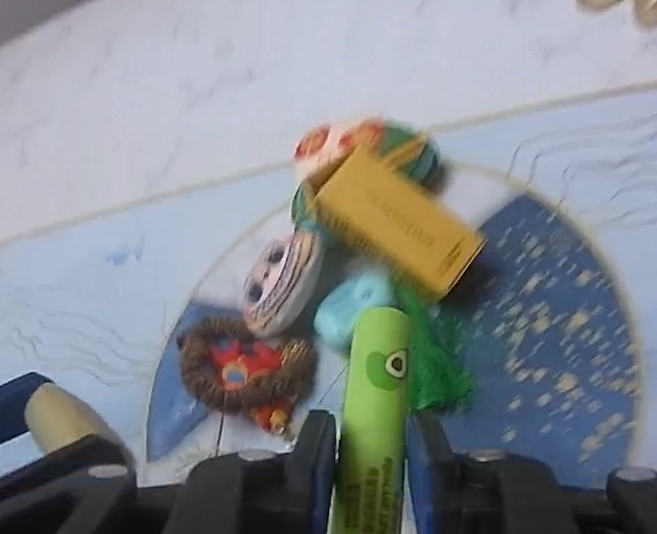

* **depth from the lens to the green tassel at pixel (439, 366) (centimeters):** 29.1
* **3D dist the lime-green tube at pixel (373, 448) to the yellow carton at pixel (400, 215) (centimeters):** 16.7
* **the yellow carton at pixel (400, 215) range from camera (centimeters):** 29.3
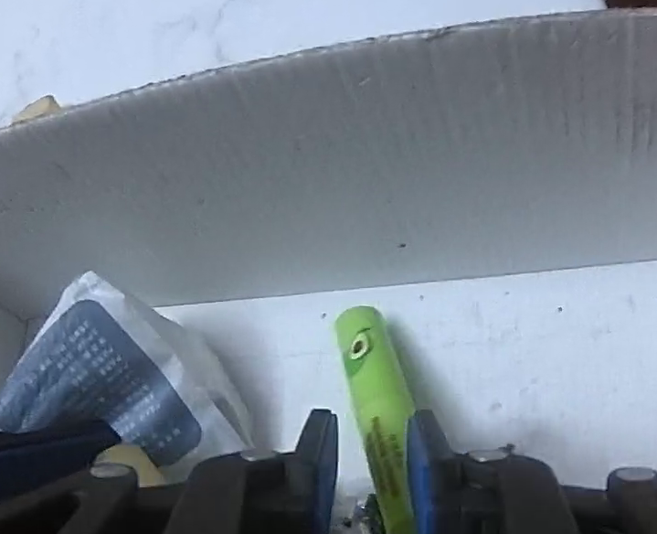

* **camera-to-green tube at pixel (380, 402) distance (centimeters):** 17.5
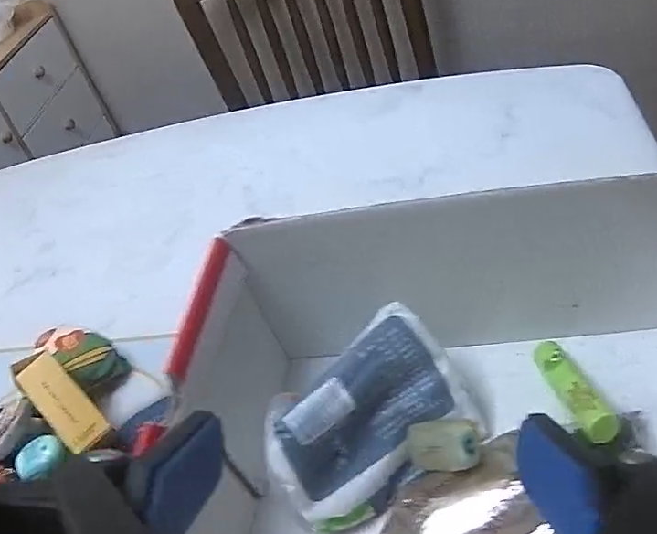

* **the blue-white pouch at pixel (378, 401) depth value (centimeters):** 33.4
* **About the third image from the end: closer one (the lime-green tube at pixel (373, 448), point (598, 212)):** lime-green tube at pixel (373, 448)
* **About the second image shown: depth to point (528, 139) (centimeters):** 16.4
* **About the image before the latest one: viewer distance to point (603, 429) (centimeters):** 19.3
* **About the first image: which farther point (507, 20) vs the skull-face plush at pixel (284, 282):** point (507, 20)
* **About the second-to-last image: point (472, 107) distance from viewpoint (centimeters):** 15.6
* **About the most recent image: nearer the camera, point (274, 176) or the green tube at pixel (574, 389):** green tube at pixel (574, 389)
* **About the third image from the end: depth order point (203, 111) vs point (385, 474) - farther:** point (203, 111)
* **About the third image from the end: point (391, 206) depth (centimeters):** 29.4
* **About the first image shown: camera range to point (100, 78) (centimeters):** 57.3
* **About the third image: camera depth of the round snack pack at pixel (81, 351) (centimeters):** 45.8
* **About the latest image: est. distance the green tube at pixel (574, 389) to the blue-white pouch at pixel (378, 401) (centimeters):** 9.7
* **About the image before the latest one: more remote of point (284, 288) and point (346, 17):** point (346, 17)
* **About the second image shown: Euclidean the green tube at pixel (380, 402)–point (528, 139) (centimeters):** 7.7
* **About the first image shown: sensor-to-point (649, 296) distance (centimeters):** 27.2
